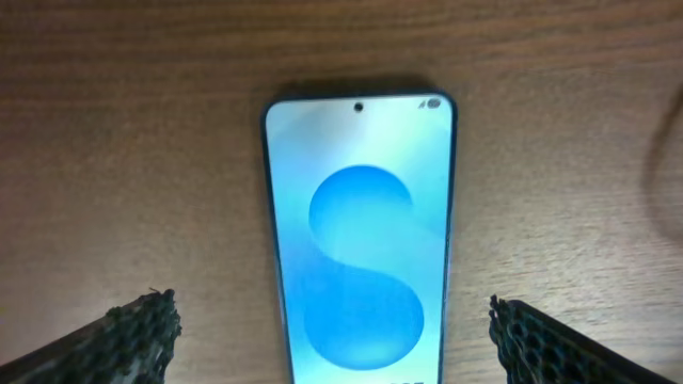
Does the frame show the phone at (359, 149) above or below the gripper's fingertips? above
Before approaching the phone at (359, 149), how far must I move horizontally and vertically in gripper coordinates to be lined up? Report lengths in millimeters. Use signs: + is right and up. [7, 26]
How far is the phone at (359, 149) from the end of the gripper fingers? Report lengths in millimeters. 68
